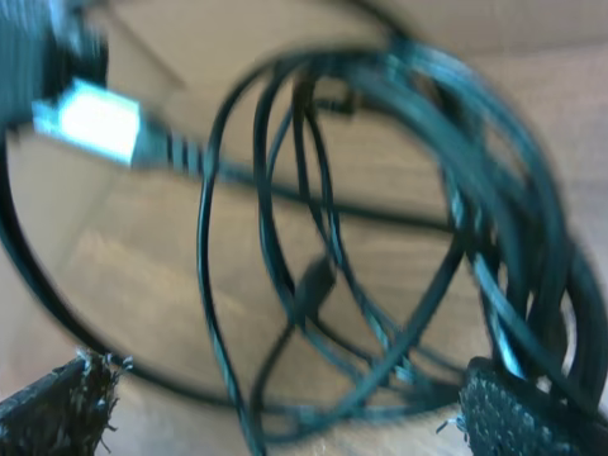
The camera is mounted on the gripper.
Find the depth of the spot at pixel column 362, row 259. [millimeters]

441 millimetres

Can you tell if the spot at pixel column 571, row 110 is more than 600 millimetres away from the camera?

nope

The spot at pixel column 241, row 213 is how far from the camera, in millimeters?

588 millimetres

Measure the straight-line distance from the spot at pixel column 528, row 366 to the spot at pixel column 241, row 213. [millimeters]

521 millimetres

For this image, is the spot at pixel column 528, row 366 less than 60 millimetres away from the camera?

nope

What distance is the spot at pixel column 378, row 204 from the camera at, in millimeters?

465 millimetres

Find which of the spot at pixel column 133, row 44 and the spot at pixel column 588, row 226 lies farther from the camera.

the spot at pixel column 133, row 44

